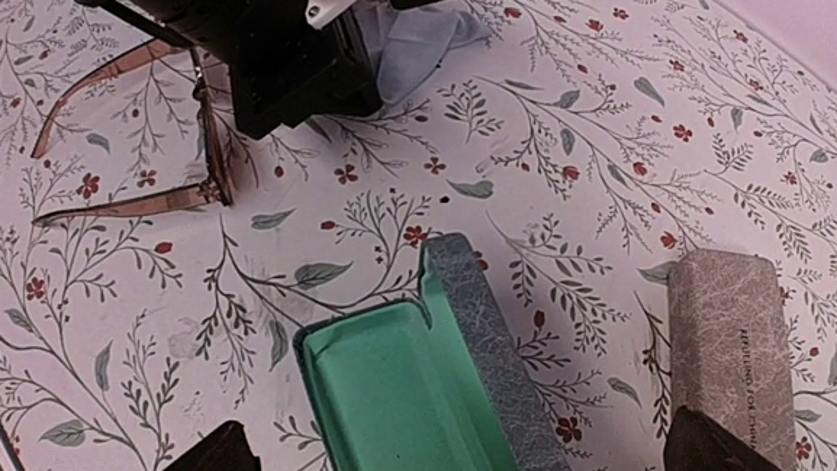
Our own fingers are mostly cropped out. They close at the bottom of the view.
How far does the pale blue cloth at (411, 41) sit to either side of the jaws? Roughly is fine. 3 cm left
in the cam frame, jaws up or down toward the pale blue cloth up
